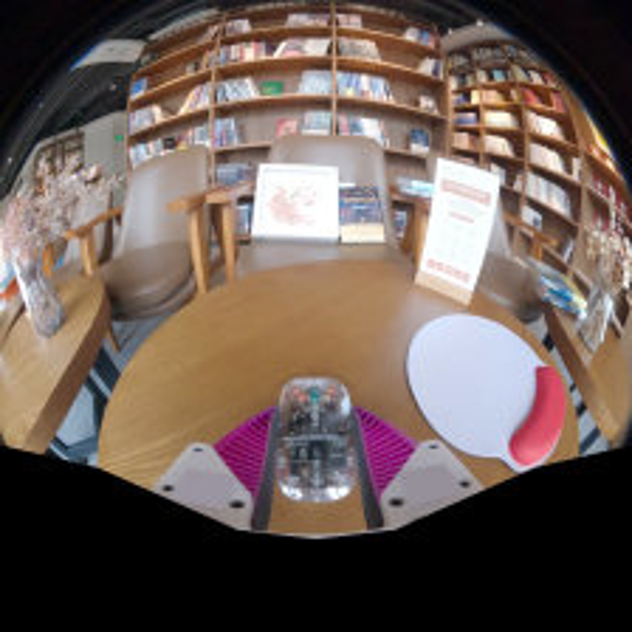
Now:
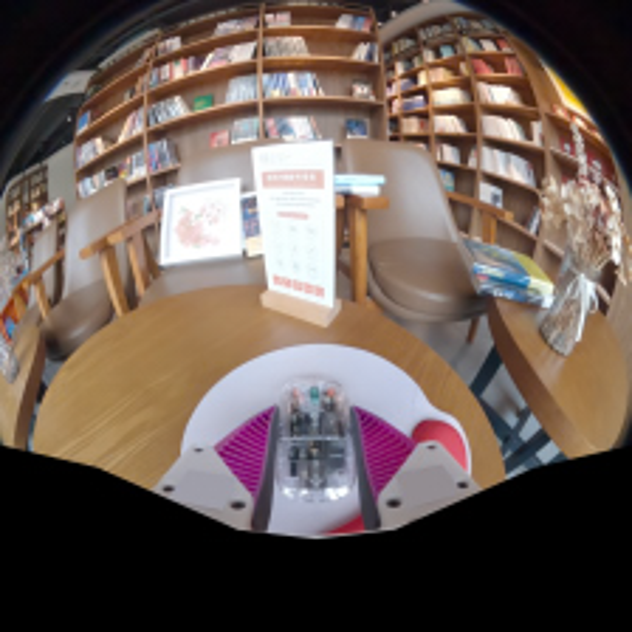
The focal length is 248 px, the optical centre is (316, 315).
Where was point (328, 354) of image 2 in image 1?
[478, 322]
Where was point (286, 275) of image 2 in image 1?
[441, 260]
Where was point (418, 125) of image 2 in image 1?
[469, 141]
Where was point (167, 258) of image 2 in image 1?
[259, 230]
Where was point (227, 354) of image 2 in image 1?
[406, 314]
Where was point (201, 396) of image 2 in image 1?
[403, 344]
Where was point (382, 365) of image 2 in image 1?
[508, 333]
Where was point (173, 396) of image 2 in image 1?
[375, 343]
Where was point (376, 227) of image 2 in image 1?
hidden
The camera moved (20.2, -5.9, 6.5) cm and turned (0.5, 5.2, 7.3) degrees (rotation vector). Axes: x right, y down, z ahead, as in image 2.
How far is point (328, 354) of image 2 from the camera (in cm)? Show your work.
In image 1: (478, 322)
Lens distortion: too large to triangulate
Depth by eye ≈ 27.4 cm
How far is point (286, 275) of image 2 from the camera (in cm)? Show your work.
In image 1: (441, 260)
Lens distortion: too large to triangulate
Depth by eye ≈ 32.3 cm
